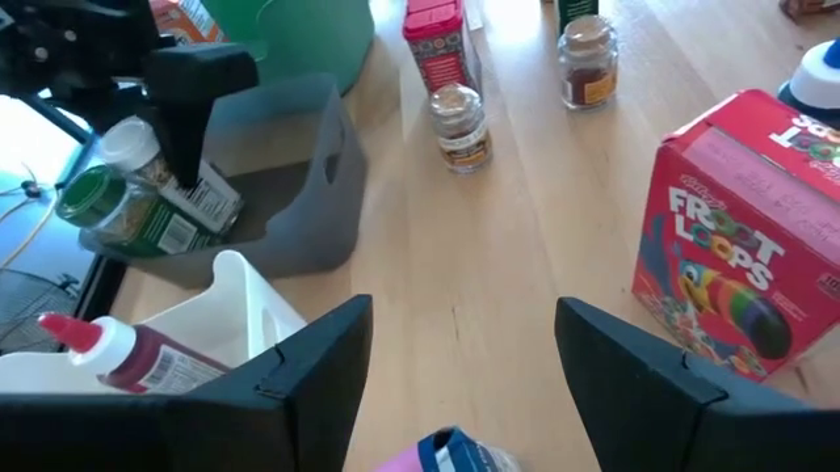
Prompt: What translation, sideways and vertical only, points the jaws at the blue-capped bottle?
Response: 16 cm right / 5 cm up

Prompt: The gripper needs to line up with the white-capped jar at [211, 202]; what side-to-side move does that take?
Response: 19 cm left

Prompt: Robot, how far are your fingertips from the green-lidded jar at [106, 205]?
Response: around 29 cm

Prompt: would 10 cm of forward travel leave the gripper short of the white-capped jar at [211, 202]
Write 1 for yes and 0 for no.
Response: 1

Prompt: how much further forward from fingertips to the blue-capped bottle
Response: around 10 cm

